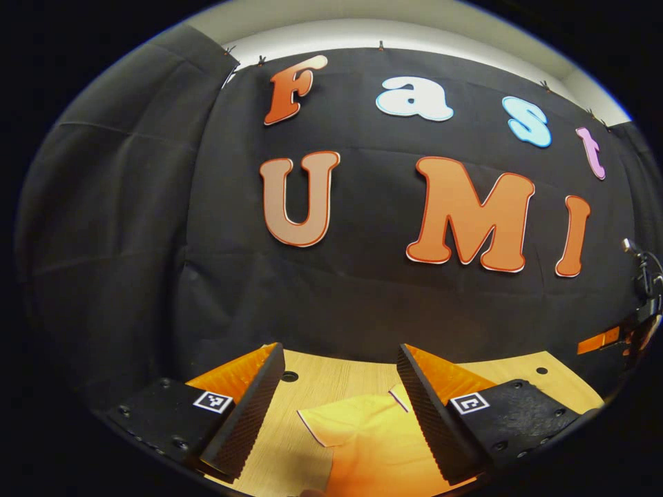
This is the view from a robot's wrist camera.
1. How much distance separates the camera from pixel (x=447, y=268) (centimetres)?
55.9 centimeters
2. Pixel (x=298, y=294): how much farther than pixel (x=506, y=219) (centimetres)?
22.8 centimeters
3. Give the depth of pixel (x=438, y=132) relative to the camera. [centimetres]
51.3 centimeters
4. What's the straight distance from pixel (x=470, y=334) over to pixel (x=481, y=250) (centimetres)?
31.3 centimeters
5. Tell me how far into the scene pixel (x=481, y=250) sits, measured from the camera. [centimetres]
52.2 centimeters
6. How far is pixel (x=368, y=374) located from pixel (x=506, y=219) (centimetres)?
67.0 centimeters
